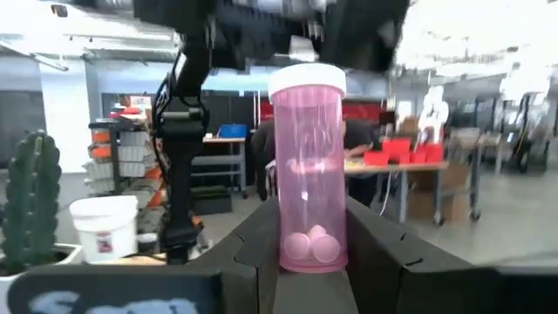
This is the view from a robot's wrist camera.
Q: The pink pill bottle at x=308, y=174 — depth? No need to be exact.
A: 9 cm
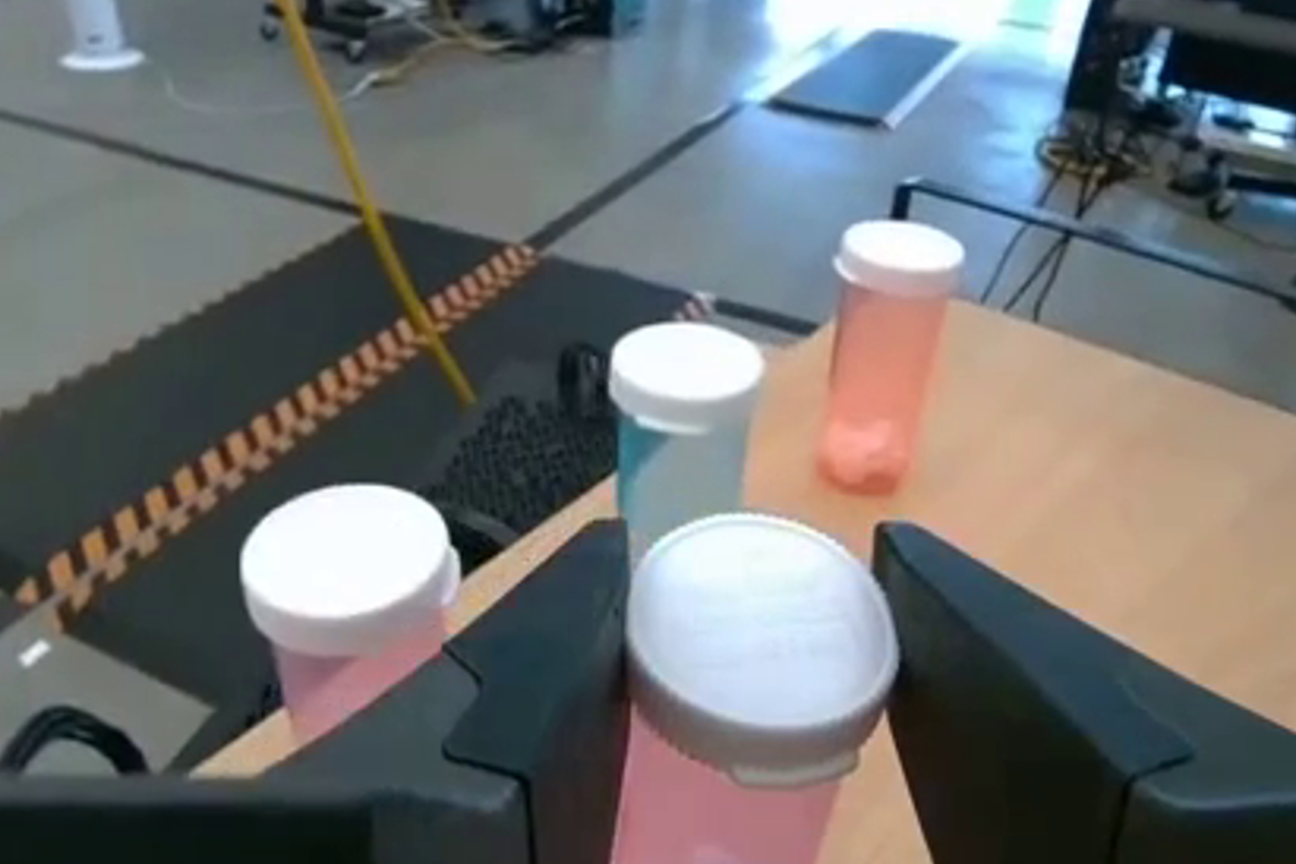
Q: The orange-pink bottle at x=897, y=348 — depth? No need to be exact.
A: 23 cm
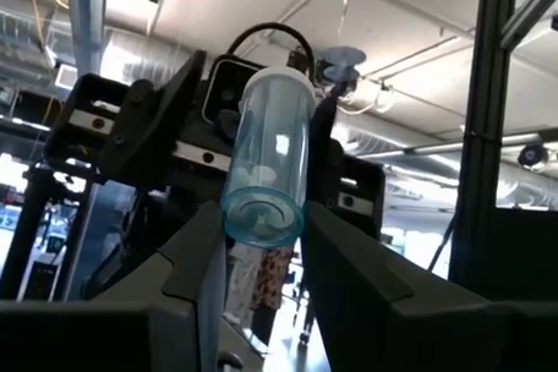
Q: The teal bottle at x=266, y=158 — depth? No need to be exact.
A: 11 cm
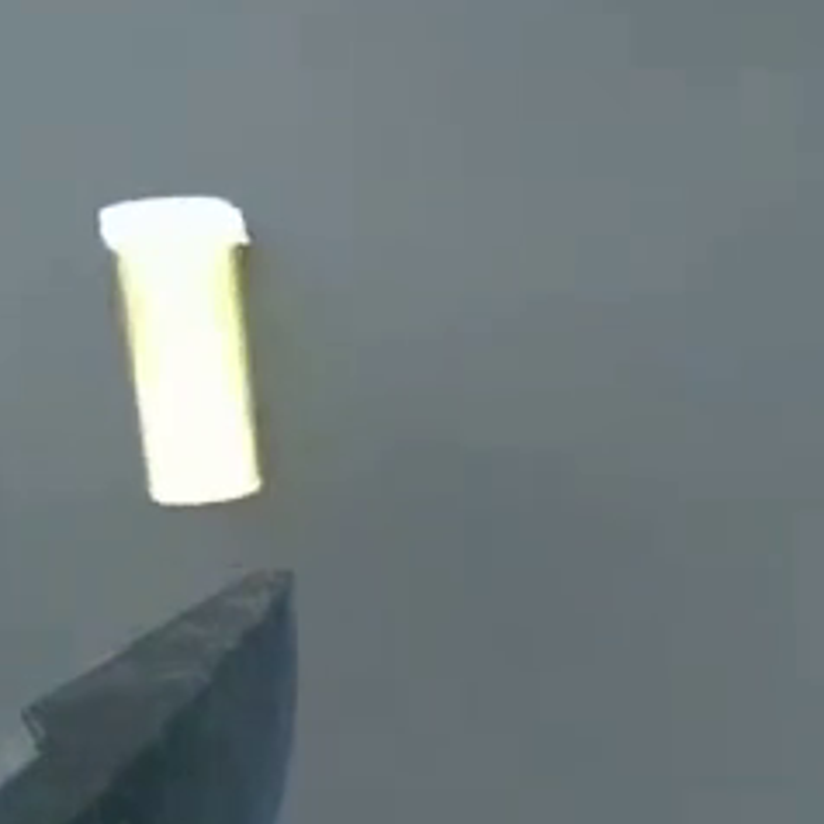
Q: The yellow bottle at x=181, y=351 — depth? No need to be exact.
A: 24 cm
